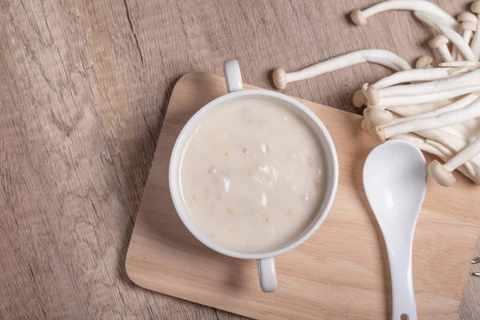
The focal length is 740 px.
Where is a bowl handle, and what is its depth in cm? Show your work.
Position in the image: (267, 274)
Edges: (266, 258), (269, 291)
Span in the image = √((269 − 266)² + (291 − 258)²) = 33 px
Real span ≈ 2.2 cm
Depth = focal length × real span / span in the image = 740 × 2.2 / 33 = 49.3 cm
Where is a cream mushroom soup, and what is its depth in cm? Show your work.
Position in the image: (252, 175)
Edges: (249, 250), (257, 98)
Span in the image = √((257 − 249)² + (250 − 98)²) = 152 px
Real span ≈ 10.4 cm
Depth = focal length × real span / span in the image = 740 × 10.4 / 152 = 50.6 cm
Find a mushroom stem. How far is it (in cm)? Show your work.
Position in the image: (339, 65)
Edges: (274, 78), (406, 62)
Span in the image = √((406 − 274)² + (78 − 62)²) = 133 px
Real span ≈ 10.2 cm
Depth = focal length × real span / span in the image = 740 × 10.2 / 133 = 56.8 cm
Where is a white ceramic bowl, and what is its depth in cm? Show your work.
Position in the image: (310, 121)
Edges: (236, 60), (274, 289)
Span in the image = √((274 − 236)² + (289 − 60)²) = 232 px
Real span ≈ 15.6 cm
Depth = focal length × real span / span in the image = 740 × 15.6 / 232 = 49.8 cm
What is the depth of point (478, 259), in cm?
56.8
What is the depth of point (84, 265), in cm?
56.4
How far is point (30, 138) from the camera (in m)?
0.571
